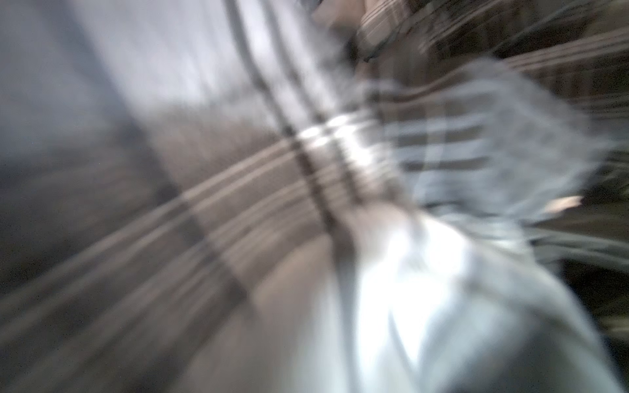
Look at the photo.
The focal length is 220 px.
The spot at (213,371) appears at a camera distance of 94mm.
